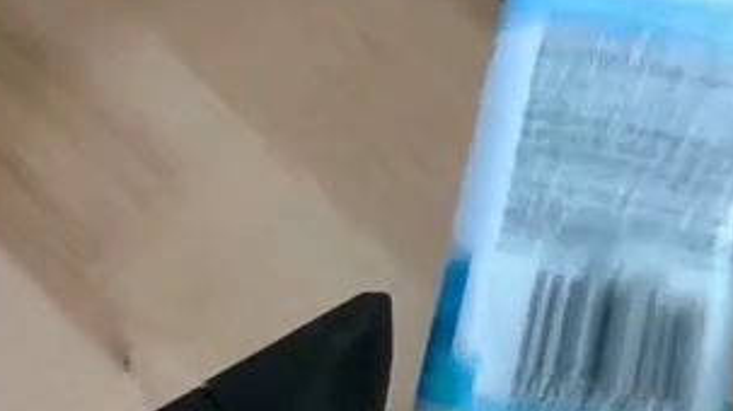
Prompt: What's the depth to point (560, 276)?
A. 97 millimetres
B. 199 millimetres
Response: A. 97 millimetres

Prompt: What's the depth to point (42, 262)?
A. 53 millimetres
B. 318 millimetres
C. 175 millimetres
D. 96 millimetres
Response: C. 175 millimetres

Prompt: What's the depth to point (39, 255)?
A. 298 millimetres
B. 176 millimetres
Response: B. 176 millimetres

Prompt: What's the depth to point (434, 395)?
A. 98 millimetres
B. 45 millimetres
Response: A. 98 millimetres

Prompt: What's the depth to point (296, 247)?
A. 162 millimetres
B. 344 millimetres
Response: A. 162 millimetres

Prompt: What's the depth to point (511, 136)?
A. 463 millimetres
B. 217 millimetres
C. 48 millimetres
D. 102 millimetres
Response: D. 102 millimetres

